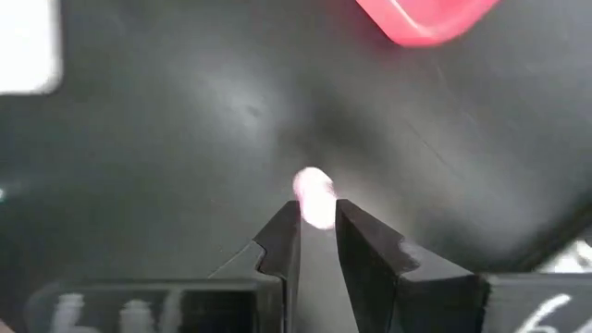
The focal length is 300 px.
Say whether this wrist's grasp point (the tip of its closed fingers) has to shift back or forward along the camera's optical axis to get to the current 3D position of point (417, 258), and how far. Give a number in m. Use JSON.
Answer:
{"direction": "back", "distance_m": 0.044}

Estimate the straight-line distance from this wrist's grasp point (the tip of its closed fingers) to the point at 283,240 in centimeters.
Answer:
3.8

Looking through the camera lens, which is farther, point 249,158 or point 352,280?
point 249,158

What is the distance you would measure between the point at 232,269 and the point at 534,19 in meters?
0.256

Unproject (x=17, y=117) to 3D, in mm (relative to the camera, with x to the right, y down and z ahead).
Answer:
(-256, -42, 275)

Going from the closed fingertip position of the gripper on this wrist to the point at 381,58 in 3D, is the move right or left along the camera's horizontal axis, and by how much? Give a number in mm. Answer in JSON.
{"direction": "right", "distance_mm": 54}

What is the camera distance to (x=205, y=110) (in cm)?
24.7

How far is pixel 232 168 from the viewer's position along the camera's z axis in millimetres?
251

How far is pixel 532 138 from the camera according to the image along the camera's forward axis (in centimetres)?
21.5

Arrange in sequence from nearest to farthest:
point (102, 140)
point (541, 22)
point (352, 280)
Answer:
point (352, 280) → point (541, 22) → point (102, 140)

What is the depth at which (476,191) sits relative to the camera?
0.226 meters

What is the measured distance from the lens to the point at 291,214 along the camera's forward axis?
9.1cm

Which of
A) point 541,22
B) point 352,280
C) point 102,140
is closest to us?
point 352,280

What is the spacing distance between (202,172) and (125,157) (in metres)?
0.073

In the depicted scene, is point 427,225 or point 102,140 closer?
point 427,225

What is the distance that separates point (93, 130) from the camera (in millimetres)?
265

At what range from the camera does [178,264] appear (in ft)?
0.896

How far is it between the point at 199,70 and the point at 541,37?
9.84 inches

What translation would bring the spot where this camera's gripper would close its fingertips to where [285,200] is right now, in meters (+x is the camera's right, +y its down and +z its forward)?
(-0.018, 0.012, 0.140)

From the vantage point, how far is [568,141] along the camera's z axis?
212mm

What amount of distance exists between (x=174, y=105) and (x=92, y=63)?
0.082 metres

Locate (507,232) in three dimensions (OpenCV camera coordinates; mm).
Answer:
(163, 53, 227)

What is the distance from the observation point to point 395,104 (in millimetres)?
225

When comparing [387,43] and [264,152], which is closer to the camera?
[387,43]

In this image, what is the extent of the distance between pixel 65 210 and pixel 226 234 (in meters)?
0.160

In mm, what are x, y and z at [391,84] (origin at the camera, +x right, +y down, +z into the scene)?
(73, -59, 223)

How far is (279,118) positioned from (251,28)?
73mm
